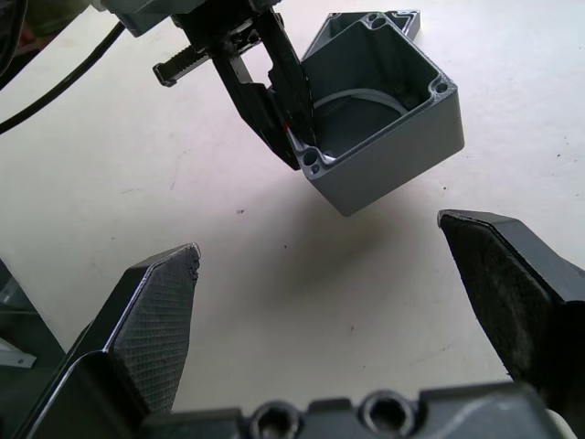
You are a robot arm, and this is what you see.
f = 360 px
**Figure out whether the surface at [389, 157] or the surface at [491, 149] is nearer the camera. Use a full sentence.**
Checking the surface at [491, 149] against the surface at [389, 157], the one with less depth is the surface at [389, 157].

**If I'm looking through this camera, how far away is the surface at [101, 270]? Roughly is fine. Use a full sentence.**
The distance between the lens and the surface at [101, 270] is 26 centimetres.

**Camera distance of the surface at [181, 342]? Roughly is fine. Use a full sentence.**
The camera depth at the surface at [181, 342] is 9 centimetres.

